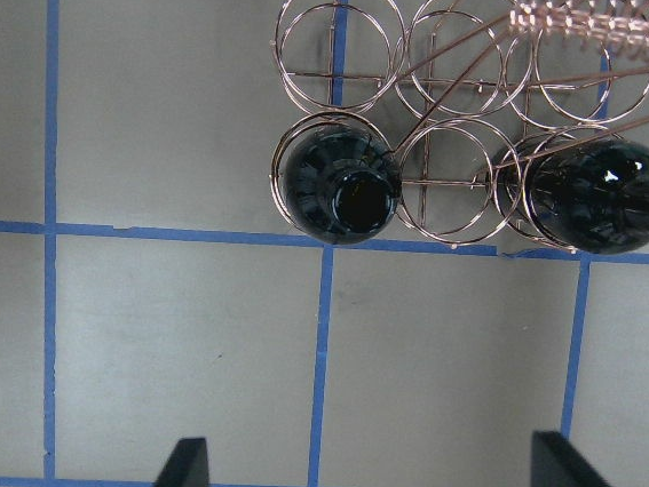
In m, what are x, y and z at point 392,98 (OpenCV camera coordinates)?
(0.059, -0.127, 0.463)

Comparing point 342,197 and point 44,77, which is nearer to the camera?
point 342,197

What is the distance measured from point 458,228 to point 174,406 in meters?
0.307

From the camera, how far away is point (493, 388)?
19.45 inches

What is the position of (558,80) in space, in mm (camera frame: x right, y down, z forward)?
(204, -142, 459)

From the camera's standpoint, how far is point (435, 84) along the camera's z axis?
46.3 cm

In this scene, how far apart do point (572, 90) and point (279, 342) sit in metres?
0.346

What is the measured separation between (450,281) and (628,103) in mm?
225

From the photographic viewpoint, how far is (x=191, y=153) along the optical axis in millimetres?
463

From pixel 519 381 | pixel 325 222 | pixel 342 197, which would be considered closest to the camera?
pixel 342 197

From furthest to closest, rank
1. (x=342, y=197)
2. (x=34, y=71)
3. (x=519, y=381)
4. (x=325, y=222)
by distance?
(x=519, y=381)
(x=34, y=71)
(x=325, y=222)
(x=342, y=197)

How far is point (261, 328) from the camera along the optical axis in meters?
0.482

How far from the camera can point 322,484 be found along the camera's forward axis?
50.0 centimetres

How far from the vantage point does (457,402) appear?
0.495 m

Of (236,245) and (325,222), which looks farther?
(236,245)

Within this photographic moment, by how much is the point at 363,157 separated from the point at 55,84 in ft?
1.001

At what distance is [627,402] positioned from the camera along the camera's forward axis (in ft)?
1.641

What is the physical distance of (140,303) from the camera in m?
0.476

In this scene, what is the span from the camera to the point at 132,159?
1.515 feet

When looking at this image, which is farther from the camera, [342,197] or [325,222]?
[325,222]

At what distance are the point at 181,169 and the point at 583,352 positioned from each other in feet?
1.330

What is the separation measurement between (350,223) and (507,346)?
13.04 inches

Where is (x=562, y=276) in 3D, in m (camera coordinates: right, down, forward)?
(0.219, 0.030, 0.484)
